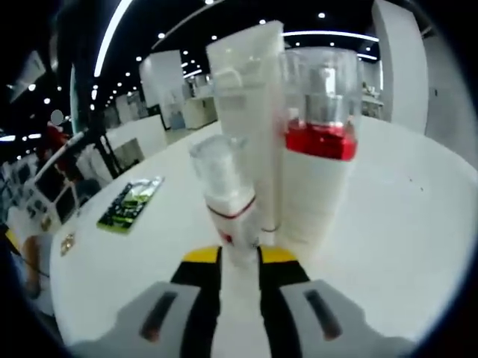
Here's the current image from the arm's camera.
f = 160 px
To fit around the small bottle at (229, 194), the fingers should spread 31 millimeters.
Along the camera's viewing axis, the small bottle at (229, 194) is 88 millimeters out.
